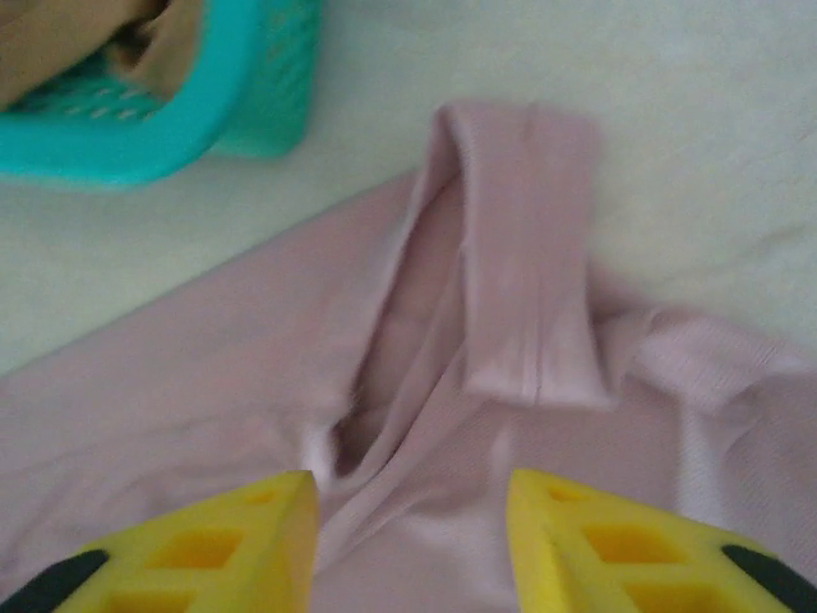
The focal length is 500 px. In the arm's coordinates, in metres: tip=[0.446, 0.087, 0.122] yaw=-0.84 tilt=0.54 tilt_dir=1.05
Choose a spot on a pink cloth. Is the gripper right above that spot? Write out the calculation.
Pink cloth: at (424, 344)
Spot straight below the gripper: (460, 409)
Gap right in the image ≈ -0.013 m
Gap up in the image ≈ 0.025 m
Image right, in the arm's axes = (cos(yaw), sin(yaw)) = (cos(-0.84), sin(-0.84)) = (0.667, -0.745)
Image up, in the arm's axes = (-sin(yaw), cos(yaw)) = (0.745, 0.667)
Move = gap right × image right + gap up × image up = -0.013 × (0.667, -0.745) + 0.025 × (0.745, 0.667) = (0.010, 0.026) m
Target = tip + move = (0.446, 0.087) + (0.010, 0.026) = (0.456, 0.113) m
Length of the move = √(0.010² + 0.026²) = 0.028 m
Lined up (within 0.02 m)? 0.028 ≥ 0.02, so no
